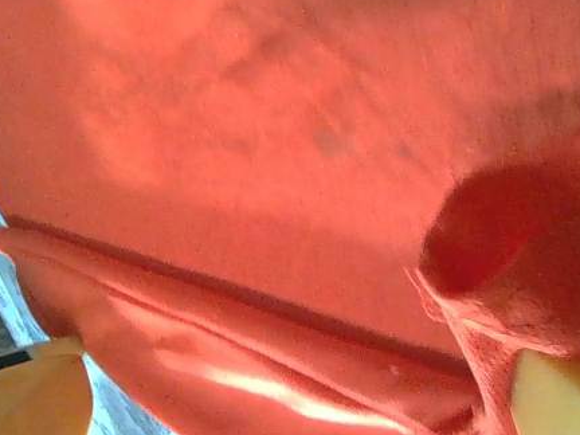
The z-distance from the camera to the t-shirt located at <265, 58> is 12.5 cm.
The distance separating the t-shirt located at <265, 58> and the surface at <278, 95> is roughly 1.0 cm.
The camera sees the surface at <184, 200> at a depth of 18.6 cm.
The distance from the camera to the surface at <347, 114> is 11.6 cm.
